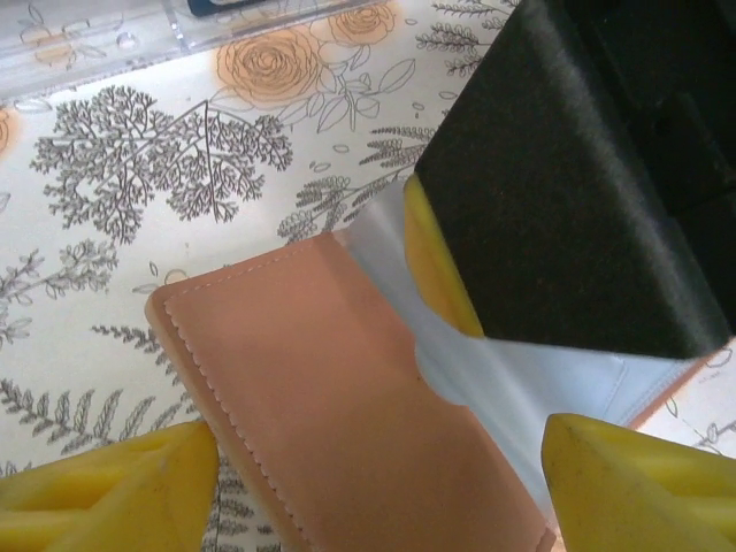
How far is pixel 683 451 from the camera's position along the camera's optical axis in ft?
0.237

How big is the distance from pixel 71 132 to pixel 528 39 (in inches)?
6.11

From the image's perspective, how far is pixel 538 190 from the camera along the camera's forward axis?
71mm

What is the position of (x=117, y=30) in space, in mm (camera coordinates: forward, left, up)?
(167, 96, 93)

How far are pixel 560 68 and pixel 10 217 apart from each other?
0.542 ft

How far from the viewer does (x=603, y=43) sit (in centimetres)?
6.7

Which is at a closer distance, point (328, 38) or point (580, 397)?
point (580, 397)

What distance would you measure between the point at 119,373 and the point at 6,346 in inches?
1.36

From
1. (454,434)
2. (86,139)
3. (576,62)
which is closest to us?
(576,62)

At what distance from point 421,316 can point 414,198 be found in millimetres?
50

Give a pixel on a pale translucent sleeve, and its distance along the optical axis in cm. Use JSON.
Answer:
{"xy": [518, 380], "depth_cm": 12.7}

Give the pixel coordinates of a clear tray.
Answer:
[92, 46]

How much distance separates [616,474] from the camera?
0.067 meters

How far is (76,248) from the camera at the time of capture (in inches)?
5.63

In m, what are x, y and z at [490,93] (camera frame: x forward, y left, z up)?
(0.074, -0.020, 0.030)

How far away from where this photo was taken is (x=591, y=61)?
6.6 cm

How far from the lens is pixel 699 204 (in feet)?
0.203

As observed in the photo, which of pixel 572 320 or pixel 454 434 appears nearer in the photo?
pixel 572 320

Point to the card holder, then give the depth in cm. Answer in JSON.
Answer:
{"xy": [334, 403], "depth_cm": 11.0}

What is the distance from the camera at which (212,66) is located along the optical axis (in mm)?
166
